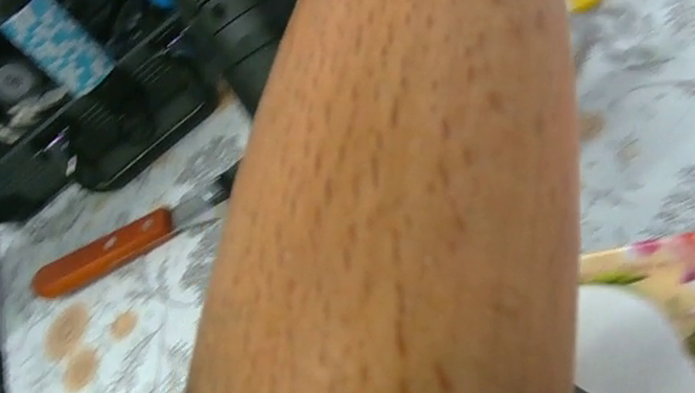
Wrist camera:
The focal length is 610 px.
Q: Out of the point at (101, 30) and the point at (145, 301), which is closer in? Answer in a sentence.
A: The point at (145, 301) is in front.
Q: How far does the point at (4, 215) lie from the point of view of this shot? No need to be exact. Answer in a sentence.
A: It's roughly 525 mm from the lens.
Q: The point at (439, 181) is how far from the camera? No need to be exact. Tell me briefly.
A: Somewhere near 49 mm.
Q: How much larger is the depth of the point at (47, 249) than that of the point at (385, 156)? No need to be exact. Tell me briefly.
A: Close to 448 mm.
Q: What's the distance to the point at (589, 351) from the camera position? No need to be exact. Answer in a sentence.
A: It's about 238 mm away.
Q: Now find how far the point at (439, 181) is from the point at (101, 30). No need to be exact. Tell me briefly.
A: Close to 555 mm.
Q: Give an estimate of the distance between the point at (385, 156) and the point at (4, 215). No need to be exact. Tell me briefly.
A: ~554 mm
